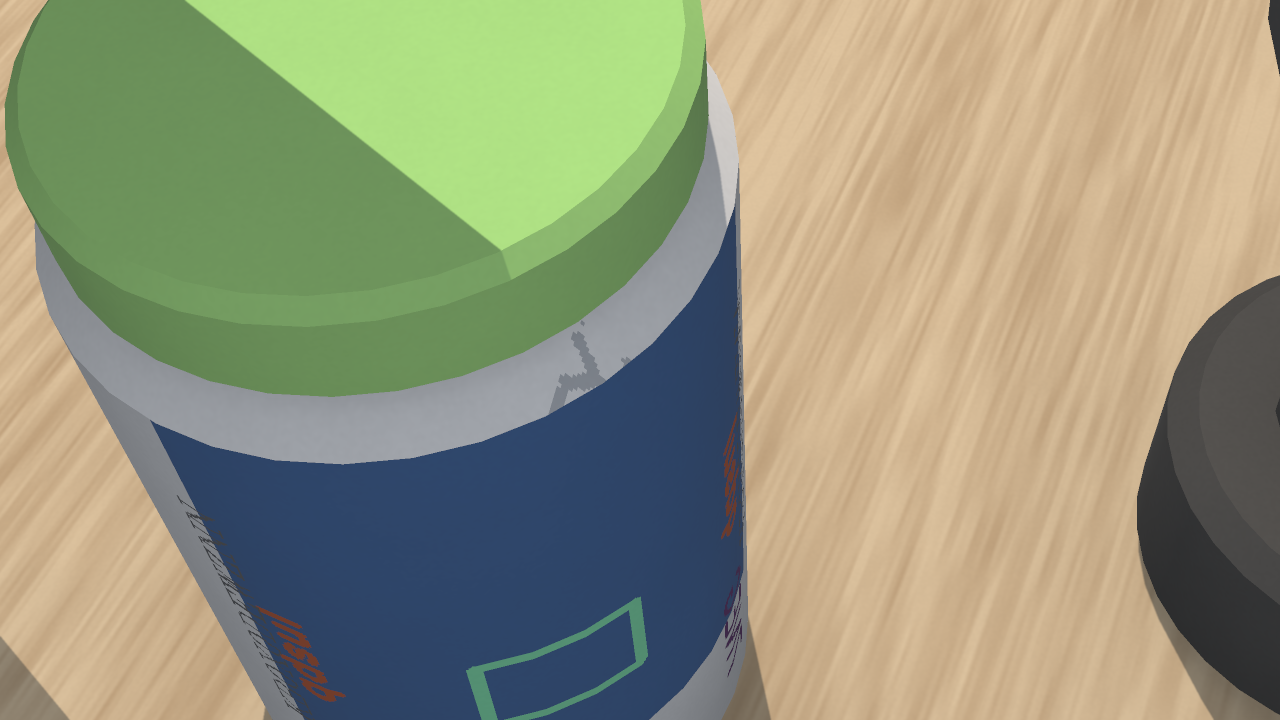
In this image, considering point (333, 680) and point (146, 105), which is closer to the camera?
point (146, 105)

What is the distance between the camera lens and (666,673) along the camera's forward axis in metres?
0.229

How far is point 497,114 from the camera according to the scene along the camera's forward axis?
16.6cm

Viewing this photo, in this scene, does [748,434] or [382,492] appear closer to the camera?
[382,492]

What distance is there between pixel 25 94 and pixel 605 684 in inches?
4.00

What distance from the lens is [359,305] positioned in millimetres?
153

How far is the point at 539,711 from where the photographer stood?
0.708ft

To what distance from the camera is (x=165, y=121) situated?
16.8 cm

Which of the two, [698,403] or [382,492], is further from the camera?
[698,403]

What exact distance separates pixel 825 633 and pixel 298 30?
0.145m

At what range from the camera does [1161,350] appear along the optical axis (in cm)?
30.7

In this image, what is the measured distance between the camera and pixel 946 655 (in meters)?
0.273

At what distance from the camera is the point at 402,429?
16.6 centimetres

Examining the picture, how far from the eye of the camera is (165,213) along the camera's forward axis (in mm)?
161

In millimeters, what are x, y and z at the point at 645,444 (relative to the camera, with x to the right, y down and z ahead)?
(1, 9, 185)

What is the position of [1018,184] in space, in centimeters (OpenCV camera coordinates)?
(7.5, -3.5, 33.3)

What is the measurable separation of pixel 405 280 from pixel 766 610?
0.142 meters

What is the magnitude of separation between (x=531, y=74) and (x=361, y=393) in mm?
36

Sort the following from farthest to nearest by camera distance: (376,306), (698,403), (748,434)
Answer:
(748,434) > (698,403) > (376,306)

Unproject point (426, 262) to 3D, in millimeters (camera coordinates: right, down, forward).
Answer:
(-20, -9, 155)

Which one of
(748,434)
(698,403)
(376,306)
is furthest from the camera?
(748,434)

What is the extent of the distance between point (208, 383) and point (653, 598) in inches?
2.67

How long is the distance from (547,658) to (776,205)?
0.149m
